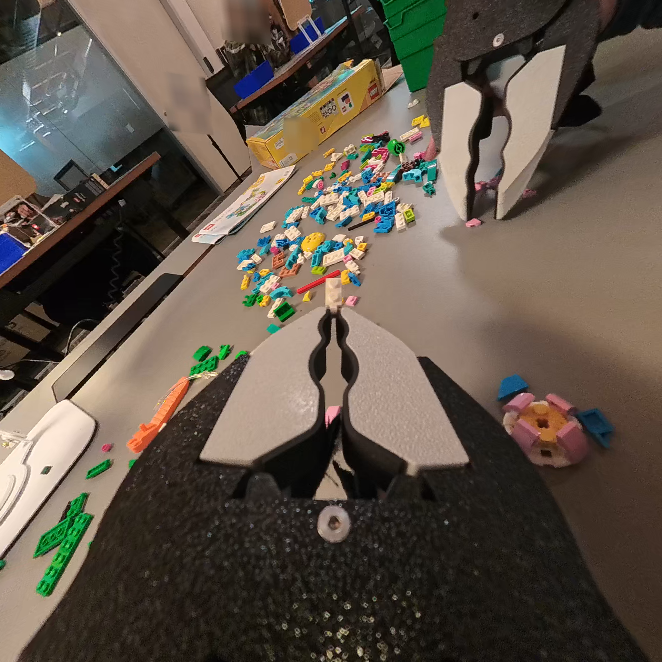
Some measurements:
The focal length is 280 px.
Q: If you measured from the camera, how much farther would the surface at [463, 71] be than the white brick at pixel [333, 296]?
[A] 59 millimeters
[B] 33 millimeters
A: A
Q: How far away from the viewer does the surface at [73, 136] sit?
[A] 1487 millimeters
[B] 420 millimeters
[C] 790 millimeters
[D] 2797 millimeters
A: D
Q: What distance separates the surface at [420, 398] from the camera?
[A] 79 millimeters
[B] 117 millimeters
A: A
